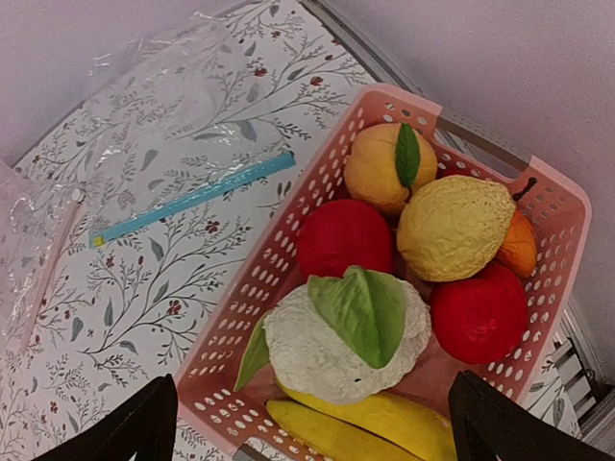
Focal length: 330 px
The point at [315, 379] is at a depth of eighteen centimetres.
The camera sees the point at [220, 46] at a depth of forty centimetres.
The distance between the camera and the point at [110, 324] comes out to thirty-one centimetres.
From the viewpoint of this photo, the point at [526, 89] is twenty-one centimetres away.
Judging by eye, the point at [555, 267] is twenty centimetres from the camera.
